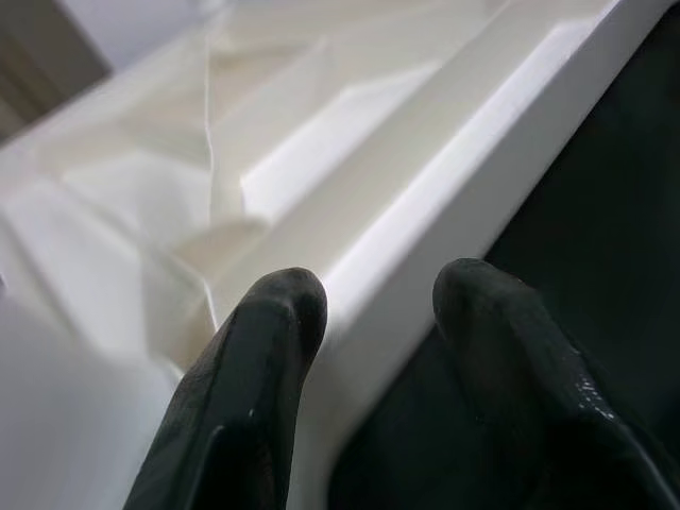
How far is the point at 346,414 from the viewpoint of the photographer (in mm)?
127

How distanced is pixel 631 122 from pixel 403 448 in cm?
15.9

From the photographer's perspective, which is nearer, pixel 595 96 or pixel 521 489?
pixel 521 489

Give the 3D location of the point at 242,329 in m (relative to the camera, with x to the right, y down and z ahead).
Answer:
(-0.016, 0.012, 0.068)

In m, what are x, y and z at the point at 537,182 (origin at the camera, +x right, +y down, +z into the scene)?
(0.076, -0.028, 0.169)

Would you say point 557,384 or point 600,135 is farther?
point 600,135

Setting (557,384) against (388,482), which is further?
(388,482)

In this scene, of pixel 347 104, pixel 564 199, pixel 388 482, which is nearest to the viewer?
pixel 388 482

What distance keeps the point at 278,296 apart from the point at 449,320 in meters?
0.039

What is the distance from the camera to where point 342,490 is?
4.55 inches

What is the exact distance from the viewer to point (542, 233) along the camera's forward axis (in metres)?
0.155

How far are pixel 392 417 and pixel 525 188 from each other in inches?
3.83

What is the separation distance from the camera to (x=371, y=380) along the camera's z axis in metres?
0.129

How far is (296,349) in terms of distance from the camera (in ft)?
0.242

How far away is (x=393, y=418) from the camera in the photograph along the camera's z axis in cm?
12.3

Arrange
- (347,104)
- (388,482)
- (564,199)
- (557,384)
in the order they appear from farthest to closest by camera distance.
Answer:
(347,104) → (564,199) → (388,482) → (557,384)

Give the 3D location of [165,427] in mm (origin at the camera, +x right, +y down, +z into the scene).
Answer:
(-25, 24, 61)

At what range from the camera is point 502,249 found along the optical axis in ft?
0.500

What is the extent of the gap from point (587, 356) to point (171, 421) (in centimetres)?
6.0

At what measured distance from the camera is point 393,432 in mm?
120

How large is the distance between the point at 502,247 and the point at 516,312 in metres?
0.089

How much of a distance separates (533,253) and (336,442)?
0.298ft

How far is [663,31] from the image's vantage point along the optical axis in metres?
0.207
